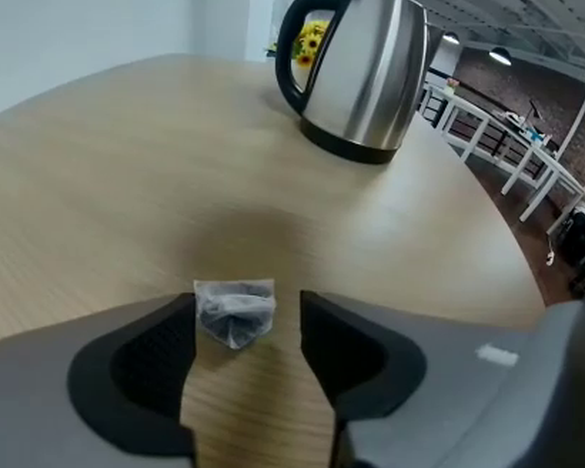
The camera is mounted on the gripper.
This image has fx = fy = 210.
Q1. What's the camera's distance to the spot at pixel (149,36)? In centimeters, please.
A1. 48.0

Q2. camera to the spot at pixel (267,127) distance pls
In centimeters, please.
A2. 28.3

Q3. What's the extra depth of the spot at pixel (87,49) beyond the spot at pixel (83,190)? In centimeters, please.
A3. 15.8

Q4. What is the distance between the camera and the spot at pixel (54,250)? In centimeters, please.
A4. 9.7

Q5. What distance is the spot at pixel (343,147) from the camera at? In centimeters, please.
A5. 26.2

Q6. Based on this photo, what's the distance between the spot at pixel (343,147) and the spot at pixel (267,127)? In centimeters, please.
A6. 11.2

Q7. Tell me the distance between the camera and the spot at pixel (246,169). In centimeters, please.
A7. 20.8

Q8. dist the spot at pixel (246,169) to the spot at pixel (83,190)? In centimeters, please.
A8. 16.0

